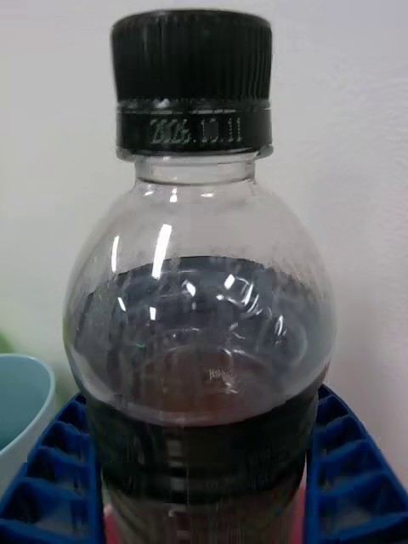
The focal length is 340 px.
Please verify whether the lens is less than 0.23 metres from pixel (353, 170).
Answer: yes
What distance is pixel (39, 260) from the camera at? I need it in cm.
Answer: Roughly 31.5 centimetres.
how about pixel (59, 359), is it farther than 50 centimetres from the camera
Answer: no
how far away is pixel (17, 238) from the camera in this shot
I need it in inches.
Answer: Close to 12.7 inches.
